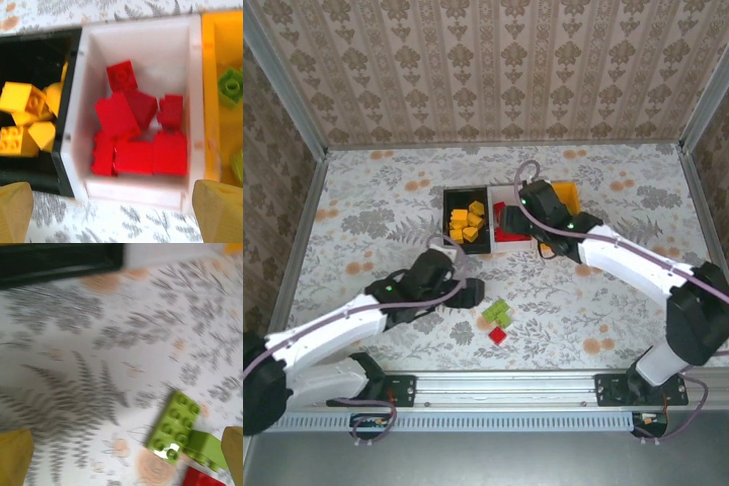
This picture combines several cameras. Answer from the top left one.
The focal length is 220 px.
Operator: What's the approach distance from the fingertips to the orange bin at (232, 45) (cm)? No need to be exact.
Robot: ~15 cm
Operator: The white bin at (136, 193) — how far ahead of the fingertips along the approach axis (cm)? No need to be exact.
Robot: ~8 cm
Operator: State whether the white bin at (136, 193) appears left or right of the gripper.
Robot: right
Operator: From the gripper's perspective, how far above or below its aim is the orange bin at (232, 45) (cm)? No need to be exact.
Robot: 4 cm up
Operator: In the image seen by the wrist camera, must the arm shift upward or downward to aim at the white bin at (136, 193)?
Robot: down
